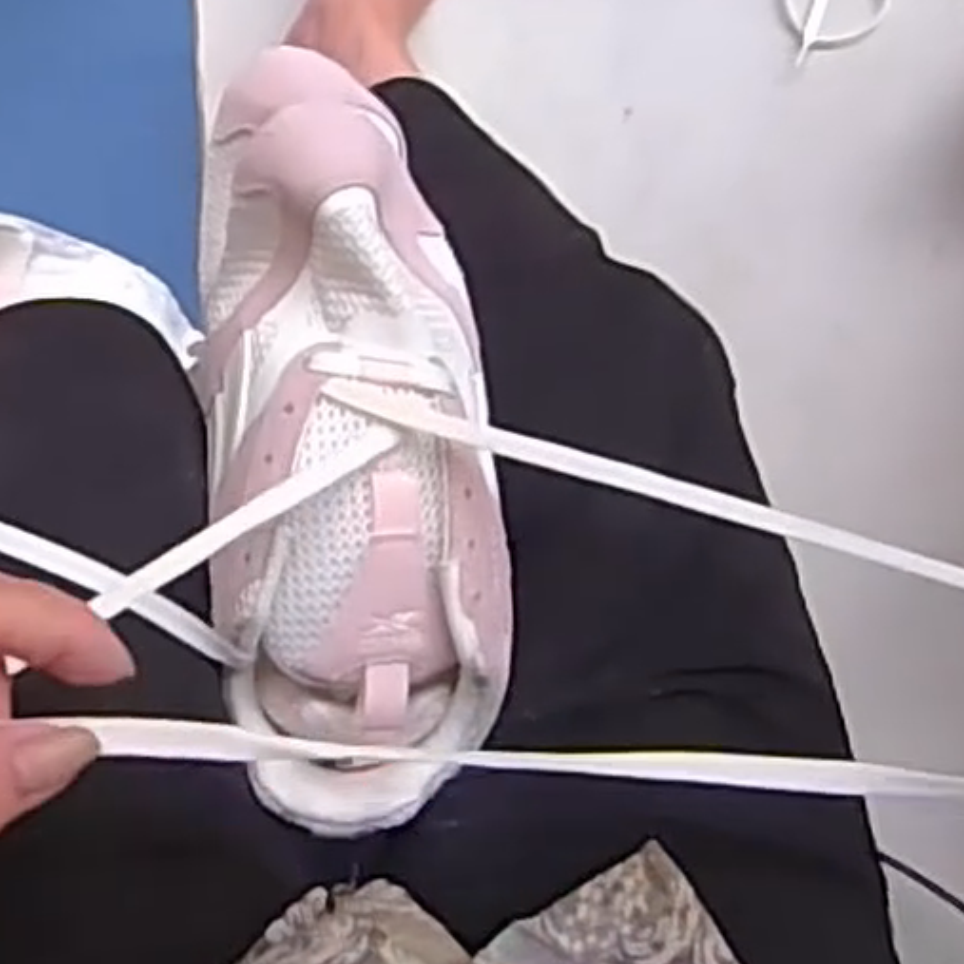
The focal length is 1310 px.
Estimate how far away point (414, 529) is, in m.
0.397
